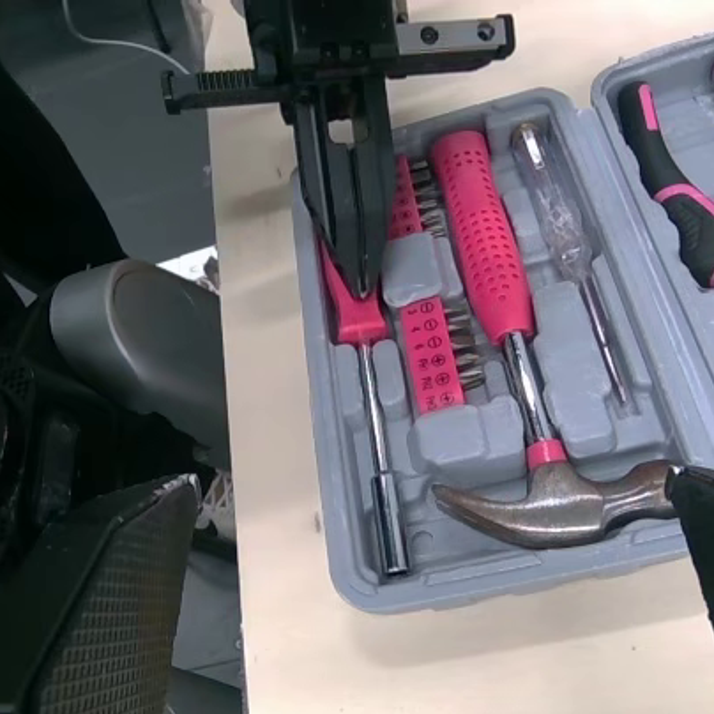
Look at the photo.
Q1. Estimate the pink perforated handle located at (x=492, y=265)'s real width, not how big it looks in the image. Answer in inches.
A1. around 0.8 in

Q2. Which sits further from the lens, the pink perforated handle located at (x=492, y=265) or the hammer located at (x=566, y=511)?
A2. the pink perforated handle

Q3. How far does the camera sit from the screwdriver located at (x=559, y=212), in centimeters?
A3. around 25.5 cm

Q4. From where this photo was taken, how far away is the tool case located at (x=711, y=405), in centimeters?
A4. around 21.2 cm

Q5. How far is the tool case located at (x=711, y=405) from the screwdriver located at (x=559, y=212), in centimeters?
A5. around 9.1 cm

